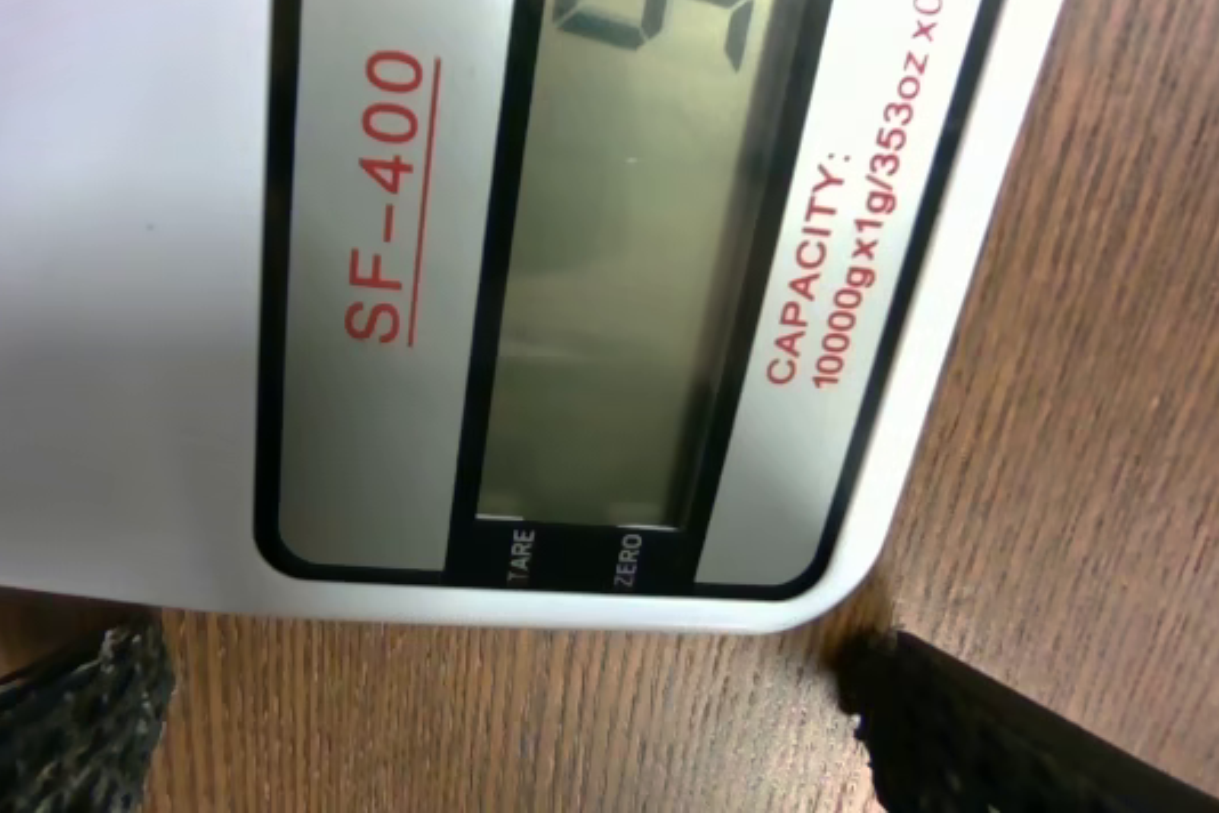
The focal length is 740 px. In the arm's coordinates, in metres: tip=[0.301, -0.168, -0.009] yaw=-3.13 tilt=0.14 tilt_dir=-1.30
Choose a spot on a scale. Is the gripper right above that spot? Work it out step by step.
Scale: at (357, 307)
Going straight down, the gripper lands at: (522, 656)
Error right in the image ~ -0.013 m
Error up in the image ~ 0.050 m
Image right, in the arm's axes = (cos(yaw), sin(yaw)) = (cos(-3.13), sin(-3.13)) = (-1.000, -0.012)
Image up, in the arm's axes = (-sin(yaw), cos(yaw)) = (0.012, -1.000)
Move = error right * image right + error up * image up = -0.013 * (-1.000, -0.012) + 0.050 * (0.012, -1.000) = (0.014, -0.050) m
New position = tip + move = (0.301, -0.168) + (0.014, -0.050) = (0.315, -0.218) m
Length of the move = sqrt(0.014**2 + (-0.050)**2) = 0.052 m
Lined up (within 0.02 m)? 0.052 >= 0.02, so no
